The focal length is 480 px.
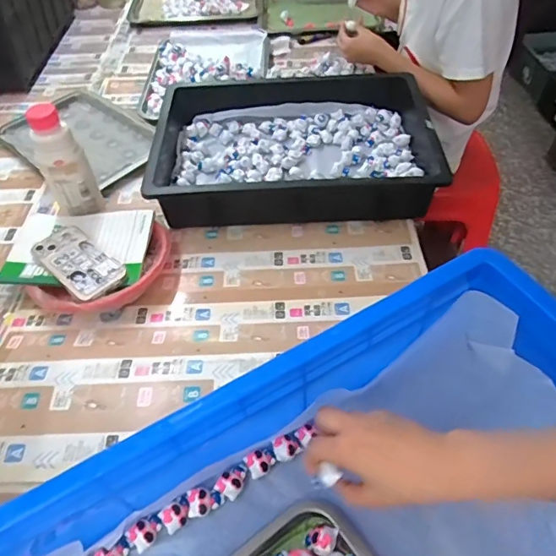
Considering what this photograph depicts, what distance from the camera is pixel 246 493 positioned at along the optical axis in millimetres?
484

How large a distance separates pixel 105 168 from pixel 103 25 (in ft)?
1.909

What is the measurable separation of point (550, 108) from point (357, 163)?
1.491m

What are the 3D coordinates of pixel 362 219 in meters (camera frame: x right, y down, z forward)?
(0.131, -0.092, 0.748)

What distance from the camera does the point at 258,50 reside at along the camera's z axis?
3.522ft

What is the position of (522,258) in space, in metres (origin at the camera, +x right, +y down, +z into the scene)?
(0.804, -0.063, 1.575)

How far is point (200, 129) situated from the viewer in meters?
0.890

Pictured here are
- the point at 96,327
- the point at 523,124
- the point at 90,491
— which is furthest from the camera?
the point at 523,124

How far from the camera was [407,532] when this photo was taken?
1.495ft

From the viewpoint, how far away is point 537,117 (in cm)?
194.9

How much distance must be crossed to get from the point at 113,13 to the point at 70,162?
2.613 feet

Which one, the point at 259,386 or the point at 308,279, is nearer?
the point at 259,386

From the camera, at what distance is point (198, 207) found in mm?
718

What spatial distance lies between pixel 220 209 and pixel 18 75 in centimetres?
62.2

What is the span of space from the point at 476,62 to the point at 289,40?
0.492 metres

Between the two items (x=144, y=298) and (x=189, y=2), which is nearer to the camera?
(x=144, y=298)

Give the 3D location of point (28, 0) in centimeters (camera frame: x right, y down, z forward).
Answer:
(-52.8, -58.6, 101.2)

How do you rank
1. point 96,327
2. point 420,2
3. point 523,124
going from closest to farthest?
1. point 96,327
2. point 420,2
3. point 523,124

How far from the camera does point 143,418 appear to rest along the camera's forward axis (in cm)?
54.6

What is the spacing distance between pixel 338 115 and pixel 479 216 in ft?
1.665

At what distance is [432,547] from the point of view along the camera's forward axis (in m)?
0.448

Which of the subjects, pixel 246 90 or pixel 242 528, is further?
pixel 246 90

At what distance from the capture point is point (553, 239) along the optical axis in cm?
159.3
